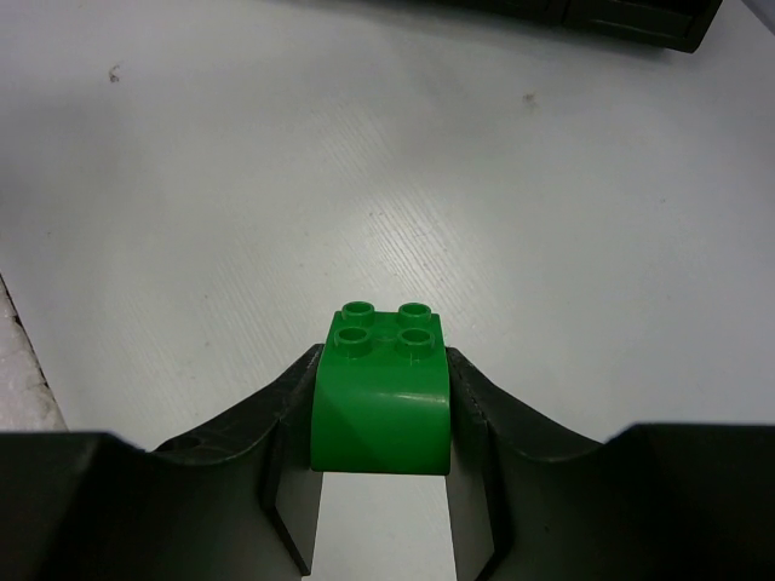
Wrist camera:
> How far does the camera sit from the green lego?
Options: 4.3 in | 8.3 in
4.3 in
> What's the minimum gripper opening that fits around the green lego?
Options: 1.2 in | 0.8 in
1.2 in
